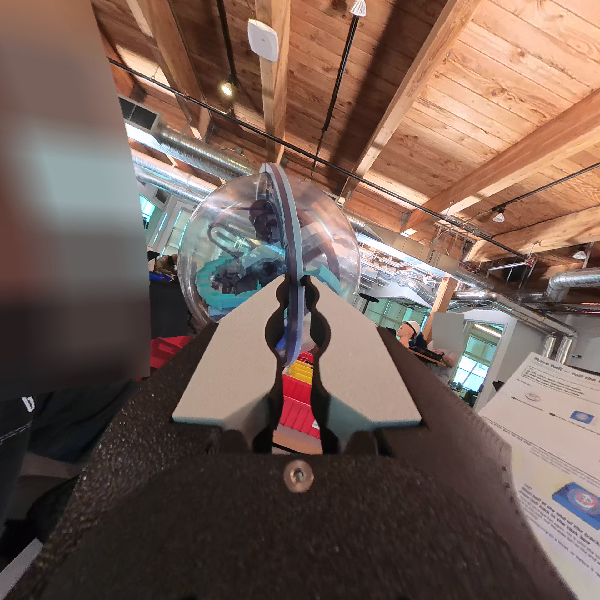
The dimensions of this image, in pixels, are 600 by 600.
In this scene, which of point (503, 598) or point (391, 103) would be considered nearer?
point (503, 598)

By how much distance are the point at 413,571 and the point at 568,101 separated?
3.229 meters

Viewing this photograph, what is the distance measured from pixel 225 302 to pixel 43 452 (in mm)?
560

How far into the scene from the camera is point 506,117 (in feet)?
7.400

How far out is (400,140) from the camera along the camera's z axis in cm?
296.5

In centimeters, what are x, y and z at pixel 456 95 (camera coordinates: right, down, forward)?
(139.0, -181.6, 223.2)

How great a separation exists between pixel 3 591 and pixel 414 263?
183.31 inches

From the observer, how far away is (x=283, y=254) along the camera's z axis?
0.496 ft

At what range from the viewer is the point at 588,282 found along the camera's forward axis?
2.811 metres

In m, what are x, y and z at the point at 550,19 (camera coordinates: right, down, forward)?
(1.580, -1.765, 1.586)

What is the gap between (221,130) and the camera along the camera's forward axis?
4.151 metres

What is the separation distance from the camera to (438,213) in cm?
338.6

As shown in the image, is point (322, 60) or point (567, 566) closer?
point (567, 566)

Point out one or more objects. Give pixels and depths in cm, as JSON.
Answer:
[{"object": "instruction sheet", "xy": [552, 438], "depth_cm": 44.9}, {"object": "maze ball", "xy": [269, 250], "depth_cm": 15.4}]

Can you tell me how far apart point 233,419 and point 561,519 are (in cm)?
57.9

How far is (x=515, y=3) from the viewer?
62.19 inches

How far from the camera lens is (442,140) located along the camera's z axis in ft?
8.978

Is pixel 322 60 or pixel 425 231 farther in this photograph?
pixel 425 231
